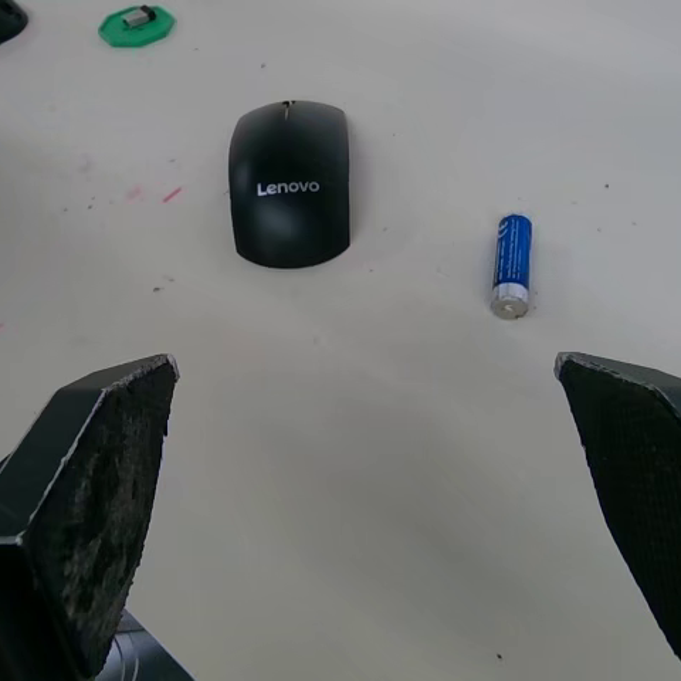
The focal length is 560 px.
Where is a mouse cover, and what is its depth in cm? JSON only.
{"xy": [291, 202], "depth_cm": 23.2}
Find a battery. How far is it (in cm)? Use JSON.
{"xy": [512, 264], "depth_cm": 22.0}
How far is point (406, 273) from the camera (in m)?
0.234
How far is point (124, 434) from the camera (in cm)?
7.7
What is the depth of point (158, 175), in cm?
28.1
